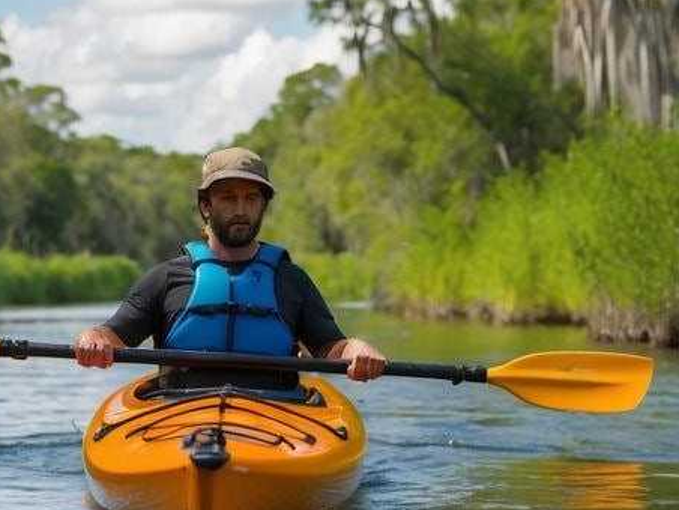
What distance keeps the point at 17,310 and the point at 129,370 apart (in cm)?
2761

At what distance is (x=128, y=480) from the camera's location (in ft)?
22.2

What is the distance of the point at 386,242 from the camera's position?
42256 millimetres

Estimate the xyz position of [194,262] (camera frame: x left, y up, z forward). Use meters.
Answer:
(0.65, -0.03, 8.08)

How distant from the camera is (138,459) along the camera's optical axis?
671 centimetres

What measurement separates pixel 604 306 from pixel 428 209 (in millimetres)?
14498

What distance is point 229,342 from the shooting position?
7873 millimetres

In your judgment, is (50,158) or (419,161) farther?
(50,158)

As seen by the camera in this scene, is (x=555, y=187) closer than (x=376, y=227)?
Yes

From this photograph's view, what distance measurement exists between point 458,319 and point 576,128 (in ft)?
21.7

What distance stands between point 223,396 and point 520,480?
2.65 m

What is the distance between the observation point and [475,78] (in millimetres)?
39529

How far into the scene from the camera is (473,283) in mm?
33001

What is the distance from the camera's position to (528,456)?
10698mm

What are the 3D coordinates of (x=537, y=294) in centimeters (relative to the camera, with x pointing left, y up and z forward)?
(-316, -63, 2943)

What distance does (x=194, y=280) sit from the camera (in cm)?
810

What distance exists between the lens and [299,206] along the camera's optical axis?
75448 mm

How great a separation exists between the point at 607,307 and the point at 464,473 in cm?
1441

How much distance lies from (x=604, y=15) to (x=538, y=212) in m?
3.39

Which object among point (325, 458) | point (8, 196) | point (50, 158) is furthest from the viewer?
point (50, 158)

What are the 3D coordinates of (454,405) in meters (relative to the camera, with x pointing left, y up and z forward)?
(-0.91, -1.20, 14.54)

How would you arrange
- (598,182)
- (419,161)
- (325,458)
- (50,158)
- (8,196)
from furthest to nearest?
(50,158)
(8,196)
(419,161)
(598,182)
(325,458)
